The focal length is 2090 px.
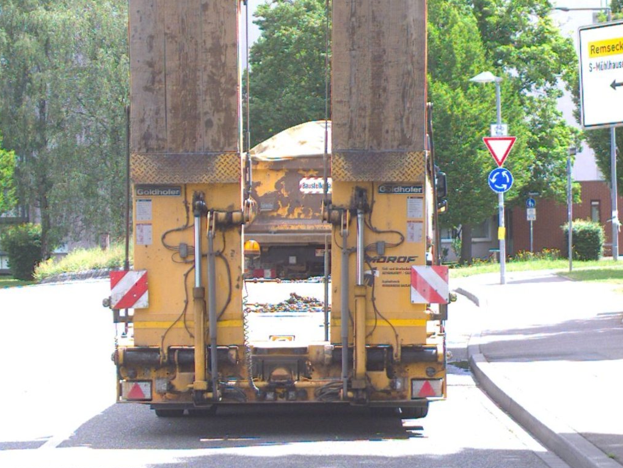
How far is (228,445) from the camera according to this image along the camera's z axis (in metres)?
15.5

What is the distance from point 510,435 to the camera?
53.4 ft

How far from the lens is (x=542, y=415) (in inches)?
671

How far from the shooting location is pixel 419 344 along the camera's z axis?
50.7ft

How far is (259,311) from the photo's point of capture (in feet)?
61.7

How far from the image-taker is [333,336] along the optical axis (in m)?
16.0

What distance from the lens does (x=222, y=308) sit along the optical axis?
50.7ft

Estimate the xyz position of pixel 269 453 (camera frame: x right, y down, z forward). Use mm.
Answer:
(-302, 1571, 15104)

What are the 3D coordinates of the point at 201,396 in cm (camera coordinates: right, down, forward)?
(-82, 120, 1560)

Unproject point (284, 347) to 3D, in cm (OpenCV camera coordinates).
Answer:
(-21, 85, 1576)

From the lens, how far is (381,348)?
607 inches

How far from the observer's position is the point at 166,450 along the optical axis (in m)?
15.2
